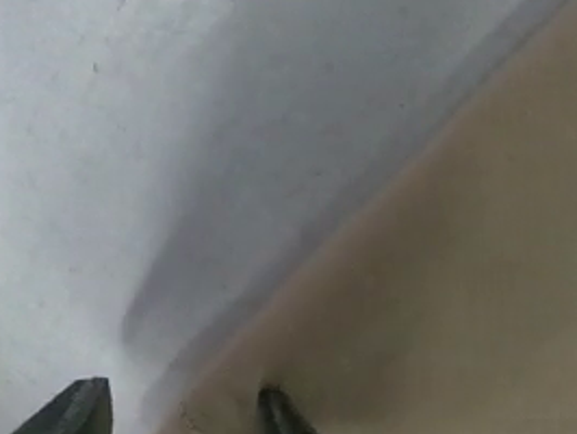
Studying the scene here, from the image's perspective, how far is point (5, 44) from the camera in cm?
12.9

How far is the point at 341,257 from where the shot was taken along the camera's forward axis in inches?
5.31

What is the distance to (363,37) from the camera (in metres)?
0.12

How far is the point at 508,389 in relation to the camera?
0.456 feet

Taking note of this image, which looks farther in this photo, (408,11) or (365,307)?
(365,307)

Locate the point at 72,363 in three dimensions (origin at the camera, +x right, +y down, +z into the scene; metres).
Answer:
(-0.042, 0.029, 0.163)

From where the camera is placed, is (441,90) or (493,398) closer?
(441,90)

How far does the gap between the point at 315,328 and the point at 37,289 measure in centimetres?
5.3

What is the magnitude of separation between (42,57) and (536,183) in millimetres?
74

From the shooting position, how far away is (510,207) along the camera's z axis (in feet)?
0.41

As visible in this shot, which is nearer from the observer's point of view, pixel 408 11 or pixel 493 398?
pixel 408 11

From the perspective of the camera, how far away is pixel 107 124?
0.13 m

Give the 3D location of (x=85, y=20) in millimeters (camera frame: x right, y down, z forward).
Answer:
(-29, -28, 124)

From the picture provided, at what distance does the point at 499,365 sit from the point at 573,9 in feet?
0.18

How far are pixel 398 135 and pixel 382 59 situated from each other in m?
0.01

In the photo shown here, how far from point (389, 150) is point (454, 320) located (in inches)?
1.15

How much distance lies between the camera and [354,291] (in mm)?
136

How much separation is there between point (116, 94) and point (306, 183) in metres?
0.03

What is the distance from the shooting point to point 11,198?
14.4 cm

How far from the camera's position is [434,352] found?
138 mm

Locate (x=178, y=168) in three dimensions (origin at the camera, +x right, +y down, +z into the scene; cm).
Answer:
(-1.7, -0.7, 13.4)
